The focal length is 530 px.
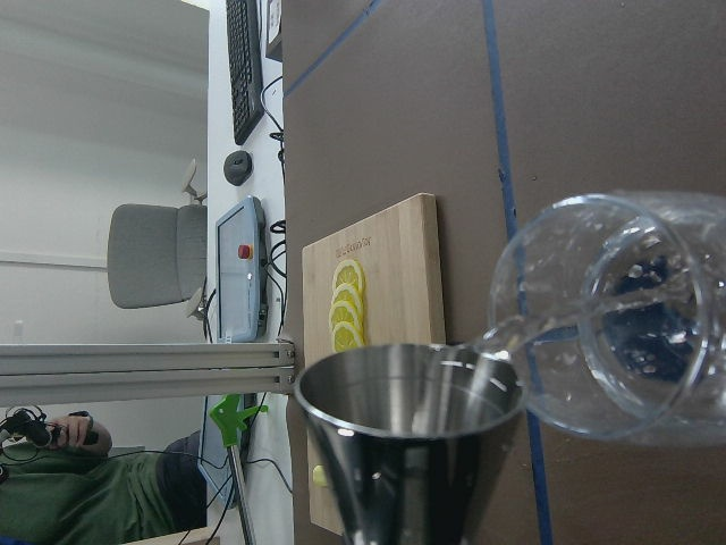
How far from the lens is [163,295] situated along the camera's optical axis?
1991 mm

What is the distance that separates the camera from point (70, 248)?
2318 mm

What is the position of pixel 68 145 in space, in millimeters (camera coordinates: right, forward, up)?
(-1339, 2391, 589)

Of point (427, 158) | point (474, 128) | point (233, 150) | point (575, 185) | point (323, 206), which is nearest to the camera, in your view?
point (575, 185)

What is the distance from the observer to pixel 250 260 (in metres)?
1.028

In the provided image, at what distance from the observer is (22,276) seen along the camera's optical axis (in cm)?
220.0

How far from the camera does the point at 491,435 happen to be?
7.64 inches

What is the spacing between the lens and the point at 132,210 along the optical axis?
205.3cm

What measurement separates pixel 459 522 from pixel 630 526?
0.612ft

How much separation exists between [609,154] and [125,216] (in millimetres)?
2011

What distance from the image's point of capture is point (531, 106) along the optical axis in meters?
0.397

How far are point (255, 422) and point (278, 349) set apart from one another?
0.414 m

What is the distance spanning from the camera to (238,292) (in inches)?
42.17

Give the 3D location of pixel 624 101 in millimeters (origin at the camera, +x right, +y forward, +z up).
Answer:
(167, 337, 111)

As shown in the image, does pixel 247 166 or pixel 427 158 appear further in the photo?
pixel 247 166

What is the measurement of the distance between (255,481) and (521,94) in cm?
87.4

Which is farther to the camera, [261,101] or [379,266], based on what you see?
[261,101]
